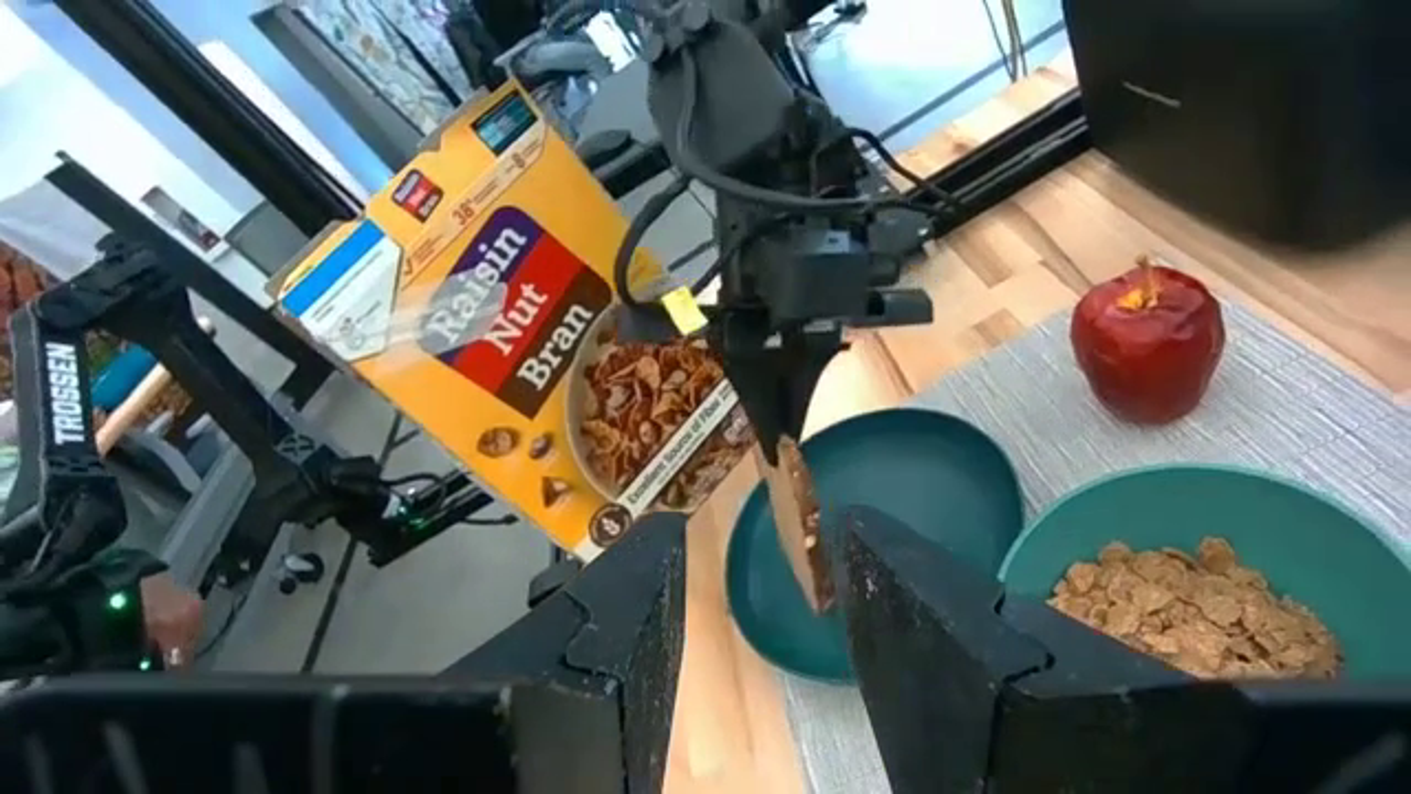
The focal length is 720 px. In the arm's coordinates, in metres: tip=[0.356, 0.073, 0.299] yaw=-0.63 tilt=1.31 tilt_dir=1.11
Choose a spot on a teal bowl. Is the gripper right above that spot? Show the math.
Teal bowl: at (1330, 561)
Going straight down, the gripper lands: below the image
Error right in the image ≈ 0.131 m
Error up in the image ≈ 0.116 m
Image right, in the arm's axes = (cos(yaw), sin(yaw)) = (cos(-0.63), sin(-0.63)) = (0.808, -0.589)
Image up, in the arm's axes = (-sin(yaw), cos(yaw)) = (0.589, 0.808)
Move = error right * image right + error up * image up = 0.131 * (0.808, -0.589) + 0.116 * (0.589, 0.808) = (0.174, 0.017) m
Goal = tip + move = (0.356, 0.073) + (0.174, 0.017) = (0.530, 0.090) m
Length of the move = sqrt(0.174^2 + 0.017^2) = 0.175 m
Lined up (within 0.02 m)? 0.175 >= 0.02, so no
